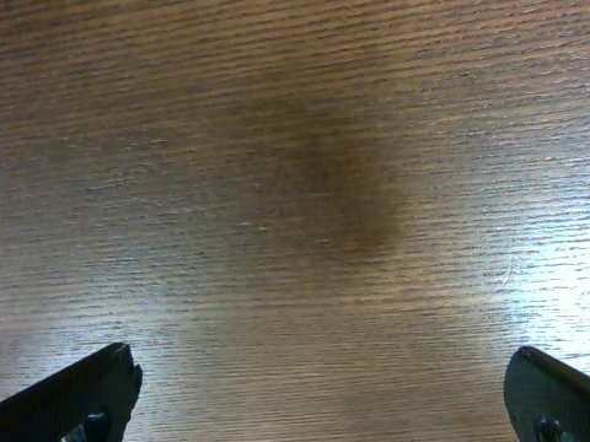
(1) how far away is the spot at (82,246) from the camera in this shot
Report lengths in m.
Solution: 0.153 meters
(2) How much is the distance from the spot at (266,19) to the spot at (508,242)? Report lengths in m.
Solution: 0.104 meters
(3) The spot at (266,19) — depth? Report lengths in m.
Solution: 0.121 meters
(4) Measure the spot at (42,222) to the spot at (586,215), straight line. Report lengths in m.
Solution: 0.189 meters
